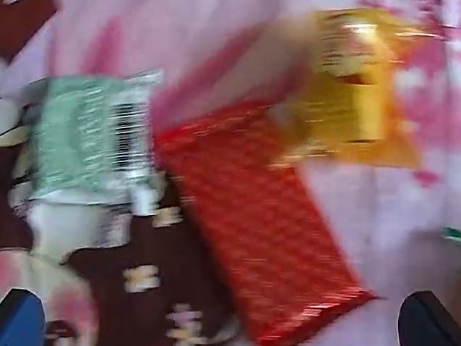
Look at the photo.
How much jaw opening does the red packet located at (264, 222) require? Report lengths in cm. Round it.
roughly 5 centimetres
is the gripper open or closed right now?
it's open
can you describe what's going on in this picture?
three shiny packets, one pale green, one red and one yellow-orange, are lying on a patterned cloth in pink, white and dark brown. the dark tips of a gripper show at the two bottom corners. the picture is a bit blurry, and a bit of something green pokes in at the right edge.
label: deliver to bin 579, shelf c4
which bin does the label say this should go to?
bin 579
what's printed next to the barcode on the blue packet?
the packet with the barcode is pale green, not blue
